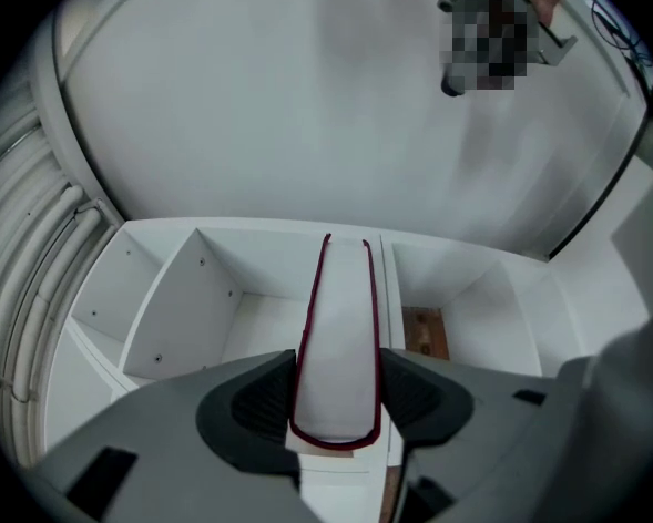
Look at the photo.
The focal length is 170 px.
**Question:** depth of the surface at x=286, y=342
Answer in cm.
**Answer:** Depth: 37.5 centimetres.

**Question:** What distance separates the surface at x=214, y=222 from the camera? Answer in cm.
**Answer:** About 27.4 centimetres.

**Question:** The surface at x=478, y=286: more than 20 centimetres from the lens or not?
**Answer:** Yep

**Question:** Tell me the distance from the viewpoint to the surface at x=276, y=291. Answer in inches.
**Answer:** Approximately 16.6 inches.

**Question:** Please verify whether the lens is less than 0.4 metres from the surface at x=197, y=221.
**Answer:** Yep

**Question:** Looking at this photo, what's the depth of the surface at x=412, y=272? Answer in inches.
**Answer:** 11.8 inches from the camera.

